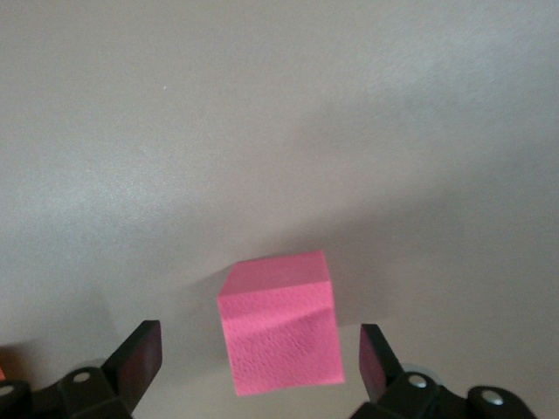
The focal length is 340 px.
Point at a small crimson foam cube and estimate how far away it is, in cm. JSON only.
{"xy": [274, 300], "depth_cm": 17.3}
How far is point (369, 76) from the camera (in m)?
0.210
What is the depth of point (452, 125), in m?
0.214
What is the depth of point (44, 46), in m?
0.210
